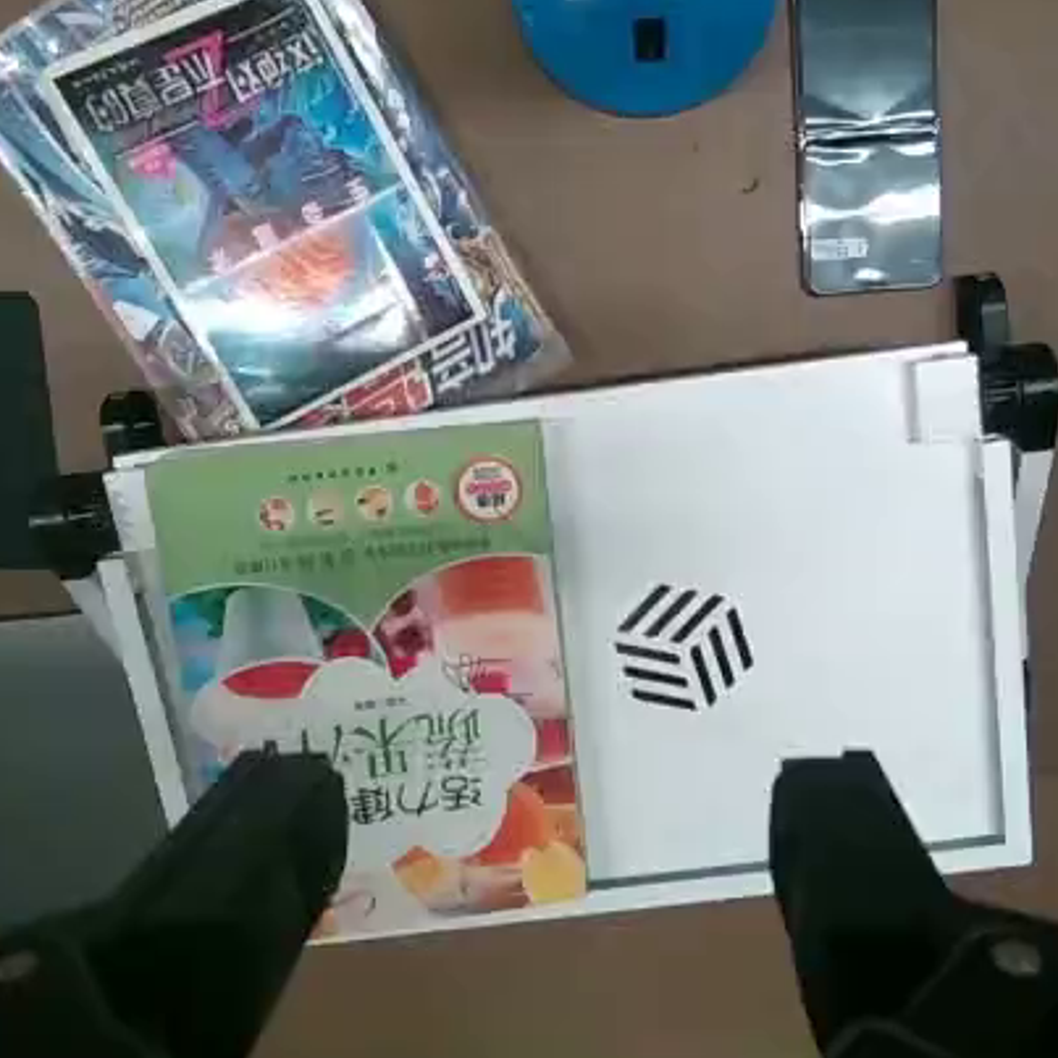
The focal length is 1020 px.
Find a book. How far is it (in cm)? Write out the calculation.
Pixel: (358, 584)
Edge pixels: (174, 703), (563, 662)
Apparent size = sqrt((563 - 174)^2 + (703 - 662)^2) = 391 px
True size ≈ 18.7 cm
Distance = focal length * true size / apparent size = 1020 * 18.7 / 391 = 48.8 cm
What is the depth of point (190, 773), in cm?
48.8
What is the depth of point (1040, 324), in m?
0.56
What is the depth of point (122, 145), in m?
0.51
